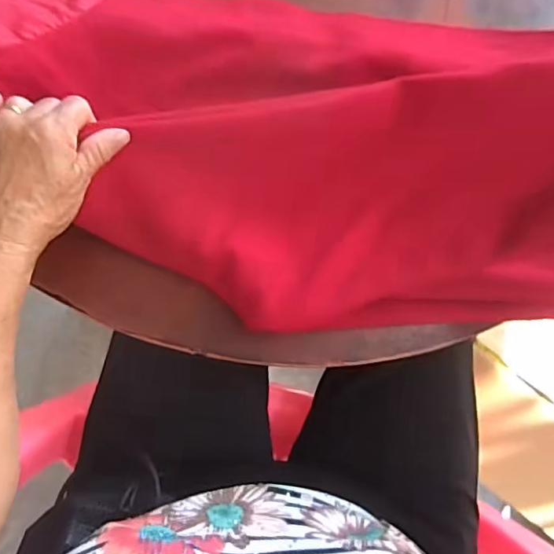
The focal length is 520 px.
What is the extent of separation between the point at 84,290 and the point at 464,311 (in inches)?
12.22

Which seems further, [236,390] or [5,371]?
[236,390]

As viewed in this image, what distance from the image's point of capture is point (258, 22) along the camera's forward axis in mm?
464

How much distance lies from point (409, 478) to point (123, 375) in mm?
275

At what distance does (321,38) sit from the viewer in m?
0.462

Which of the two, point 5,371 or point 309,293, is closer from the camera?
point 5,371

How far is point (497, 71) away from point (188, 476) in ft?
1.368

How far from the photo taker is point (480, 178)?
39.6cm

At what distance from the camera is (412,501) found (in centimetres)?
46.1

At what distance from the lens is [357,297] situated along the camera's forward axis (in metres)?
0.409

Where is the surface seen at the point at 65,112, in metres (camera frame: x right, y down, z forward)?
(-0.147, -0.113, 0.352)

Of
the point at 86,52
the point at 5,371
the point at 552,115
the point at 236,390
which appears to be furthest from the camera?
the point at 236,390

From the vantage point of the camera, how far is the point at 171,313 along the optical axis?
1.373ft

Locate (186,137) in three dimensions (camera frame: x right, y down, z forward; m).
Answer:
(-0.071, -0.106, 0.397)

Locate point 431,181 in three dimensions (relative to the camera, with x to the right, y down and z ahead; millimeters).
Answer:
(115, -72, 405)

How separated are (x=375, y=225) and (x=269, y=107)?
124mm

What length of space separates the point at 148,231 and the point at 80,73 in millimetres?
142

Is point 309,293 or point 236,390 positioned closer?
point 309,293

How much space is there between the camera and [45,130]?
337 mm

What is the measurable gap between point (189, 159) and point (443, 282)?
217 millimetres

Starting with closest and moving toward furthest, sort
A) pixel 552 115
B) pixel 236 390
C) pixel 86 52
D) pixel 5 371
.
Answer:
pixel 5 371 → pixel 552 115 → pixel 86 52 → pixel 236 390

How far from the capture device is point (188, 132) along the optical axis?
1.306 feet

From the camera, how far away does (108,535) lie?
0.290 meters
